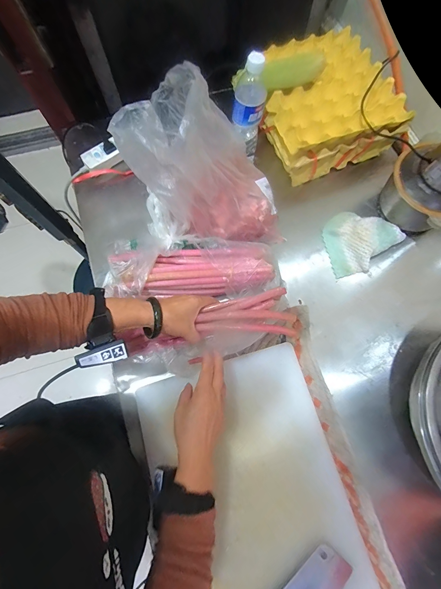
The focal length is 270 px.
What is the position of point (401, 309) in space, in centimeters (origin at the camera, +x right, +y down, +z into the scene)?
(41.0, 3.4, 61.7)

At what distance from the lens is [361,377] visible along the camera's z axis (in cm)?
56.2

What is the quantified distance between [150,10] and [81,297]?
70.64 inches

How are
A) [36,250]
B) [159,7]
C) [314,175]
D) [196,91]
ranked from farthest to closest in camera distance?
[36,250]
[159,7]
[314,175]
[196,91]

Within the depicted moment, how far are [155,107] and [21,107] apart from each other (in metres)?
2.116

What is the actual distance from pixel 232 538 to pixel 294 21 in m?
1.867

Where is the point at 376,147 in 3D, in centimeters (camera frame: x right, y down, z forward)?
(38.6, -36.4, 67.5)

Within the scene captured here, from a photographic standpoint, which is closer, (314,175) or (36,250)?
(314,175)

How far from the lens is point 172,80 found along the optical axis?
1.393 feet

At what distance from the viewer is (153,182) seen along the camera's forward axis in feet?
1.503

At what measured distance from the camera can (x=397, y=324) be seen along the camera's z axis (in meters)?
0.594

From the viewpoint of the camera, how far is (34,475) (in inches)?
18.01

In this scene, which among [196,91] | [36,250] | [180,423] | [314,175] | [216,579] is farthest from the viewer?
[36,250]

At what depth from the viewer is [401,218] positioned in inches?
23.38

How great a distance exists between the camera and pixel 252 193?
539 mm

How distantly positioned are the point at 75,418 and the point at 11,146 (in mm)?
2056

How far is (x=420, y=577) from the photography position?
481 millimetres

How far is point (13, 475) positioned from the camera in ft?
1.462

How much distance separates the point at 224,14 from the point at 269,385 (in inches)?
61.09

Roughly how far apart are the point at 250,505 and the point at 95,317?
41.3 centimetres

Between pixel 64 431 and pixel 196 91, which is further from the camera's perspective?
pixel 64 431

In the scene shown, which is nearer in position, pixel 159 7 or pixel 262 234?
pixel 262 234

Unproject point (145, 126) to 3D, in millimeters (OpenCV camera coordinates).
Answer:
(-113, -253, 412)
